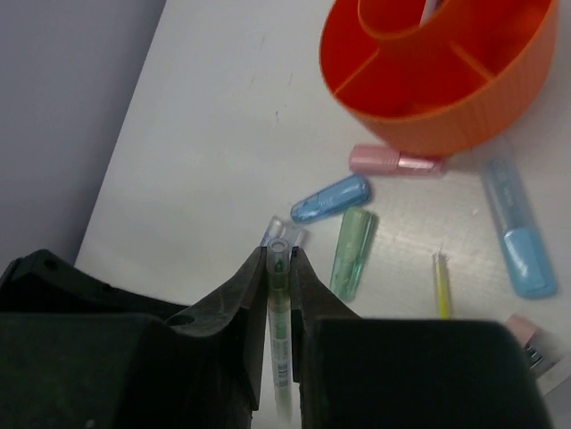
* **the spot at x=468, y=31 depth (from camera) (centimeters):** 21.7
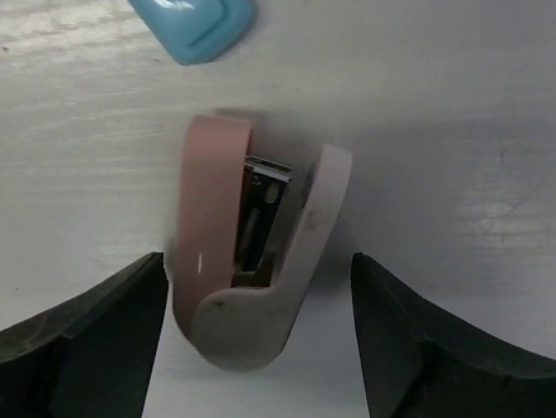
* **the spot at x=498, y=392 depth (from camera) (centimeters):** 5.1
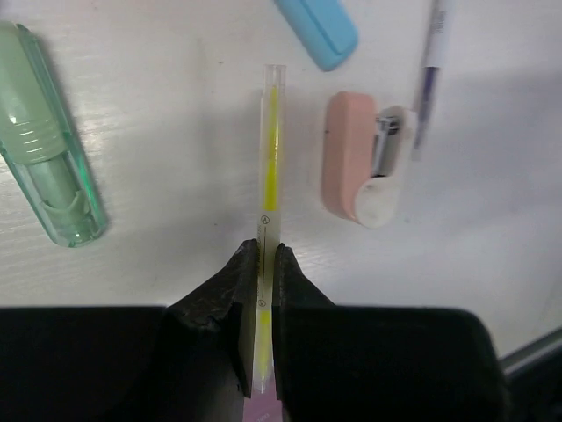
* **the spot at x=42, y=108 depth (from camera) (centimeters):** 12.6
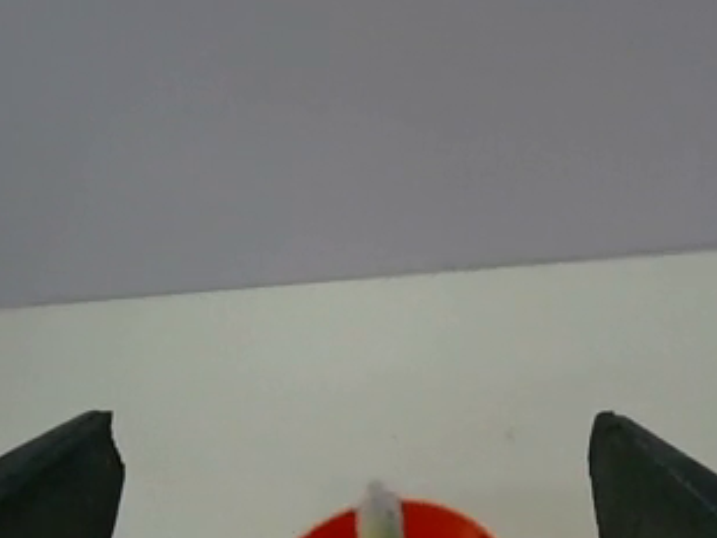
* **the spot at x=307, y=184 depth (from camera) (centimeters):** 65.7
